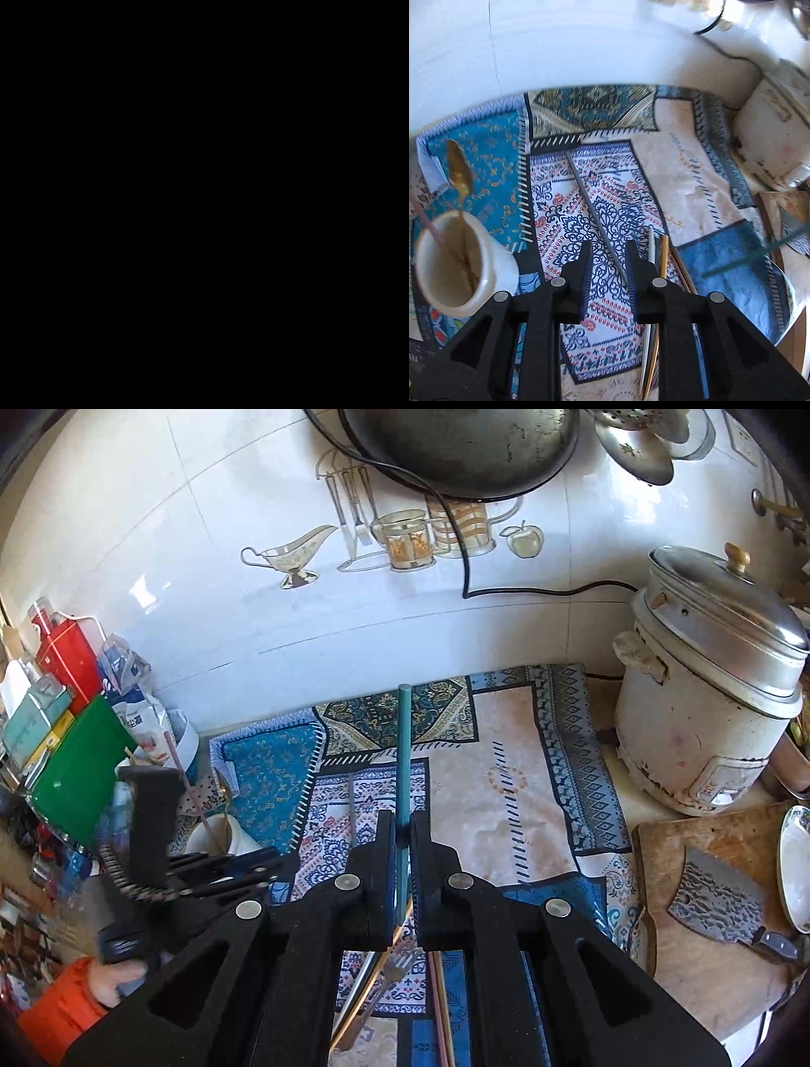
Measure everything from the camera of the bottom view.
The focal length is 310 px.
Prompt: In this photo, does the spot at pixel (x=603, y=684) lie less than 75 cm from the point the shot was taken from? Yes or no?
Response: yes

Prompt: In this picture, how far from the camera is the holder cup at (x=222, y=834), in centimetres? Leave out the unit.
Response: 32.8

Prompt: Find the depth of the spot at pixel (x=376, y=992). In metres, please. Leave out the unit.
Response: 0.241

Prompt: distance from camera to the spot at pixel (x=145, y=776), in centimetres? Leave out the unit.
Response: 11.8

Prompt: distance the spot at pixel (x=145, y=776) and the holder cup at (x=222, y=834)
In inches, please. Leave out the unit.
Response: 9.7

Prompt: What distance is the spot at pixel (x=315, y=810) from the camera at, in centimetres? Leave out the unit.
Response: 42.1

